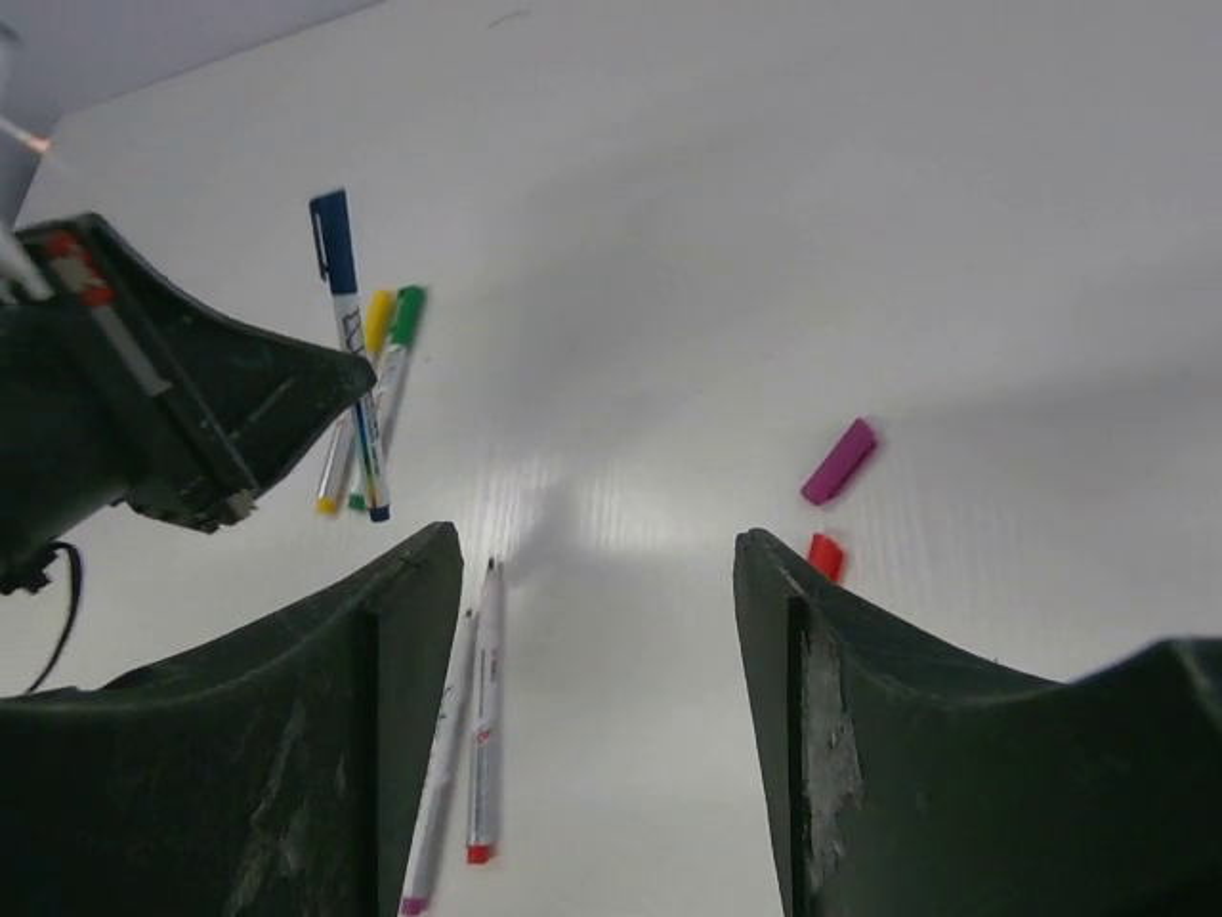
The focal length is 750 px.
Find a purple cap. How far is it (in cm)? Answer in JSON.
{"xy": [860, 440], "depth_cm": 32.5}
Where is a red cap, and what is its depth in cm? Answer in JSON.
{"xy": [833, 554], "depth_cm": 31.3}
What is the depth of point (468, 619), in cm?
36.4
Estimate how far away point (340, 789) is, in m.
0.087
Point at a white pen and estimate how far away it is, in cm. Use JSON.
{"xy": [489, 629], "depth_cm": 35.6}
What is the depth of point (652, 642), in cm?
33.3
